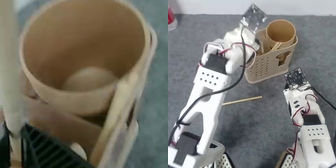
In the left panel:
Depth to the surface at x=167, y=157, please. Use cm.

Approx. 33 centimetres

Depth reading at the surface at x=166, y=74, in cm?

Approx. 38 centimetres

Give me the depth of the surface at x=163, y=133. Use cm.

Approx. 34 centimetres

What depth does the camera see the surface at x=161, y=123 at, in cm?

Approx. 35 centimetres

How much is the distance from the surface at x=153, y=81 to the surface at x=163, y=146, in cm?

Approx. 8 centimetres

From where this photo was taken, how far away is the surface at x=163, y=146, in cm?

Approx. 34 centimetres

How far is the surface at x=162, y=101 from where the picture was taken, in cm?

Approx. 36 centimetres

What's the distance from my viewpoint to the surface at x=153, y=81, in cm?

Approx. 38 centimetres

